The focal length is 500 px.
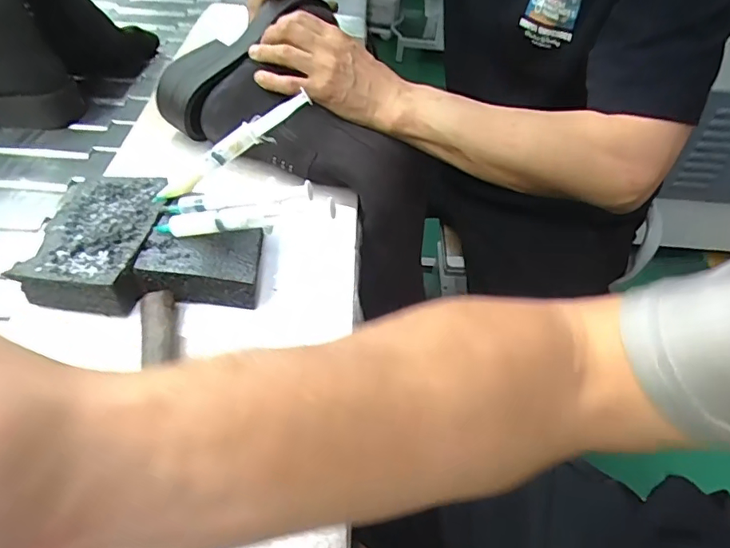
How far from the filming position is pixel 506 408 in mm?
237

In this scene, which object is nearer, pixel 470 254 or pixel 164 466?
pixel 164 466

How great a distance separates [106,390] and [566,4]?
0.58 metres

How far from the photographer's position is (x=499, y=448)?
0.24 metres

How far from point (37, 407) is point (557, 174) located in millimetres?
465

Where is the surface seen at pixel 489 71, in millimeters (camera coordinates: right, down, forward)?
(163, -265, 662)

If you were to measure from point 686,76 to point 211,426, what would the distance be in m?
0.50

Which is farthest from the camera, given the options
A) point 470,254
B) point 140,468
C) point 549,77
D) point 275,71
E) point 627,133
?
point 470,254

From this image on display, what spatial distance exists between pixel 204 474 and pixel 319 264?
14.83 inches

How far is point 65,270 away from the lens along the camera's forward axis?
36.6cm

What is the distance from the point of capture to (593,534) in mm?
401

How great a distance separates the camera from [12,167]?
1.943ft

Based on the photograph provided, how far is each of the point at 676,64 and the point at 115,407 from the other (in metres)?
0.51

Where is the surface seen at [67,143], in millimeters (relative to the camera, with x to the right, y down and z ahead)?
(-374, -164, 635)

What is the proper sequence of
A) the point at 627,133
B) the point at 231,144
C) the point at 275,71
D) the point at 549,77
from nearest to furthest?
the point at 231,144, the point at 627,133, the point at 275,71, the point at 549,77

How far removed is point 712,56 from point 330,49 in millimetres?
348

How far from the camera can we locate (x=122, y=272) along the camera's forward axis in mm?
367

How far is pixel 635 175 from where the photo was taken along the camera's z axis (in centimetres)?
46.4

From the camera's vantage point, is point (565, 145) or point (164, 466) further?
point (565, 145)

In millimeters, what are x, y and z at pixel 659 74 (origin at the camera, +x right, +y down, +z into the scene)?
(263, -178, 452)

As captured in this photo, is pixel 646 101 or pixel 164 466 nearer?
pixel 164 466

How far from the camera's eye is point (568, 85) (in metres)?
0.62

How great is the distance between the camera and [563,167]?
479 mm
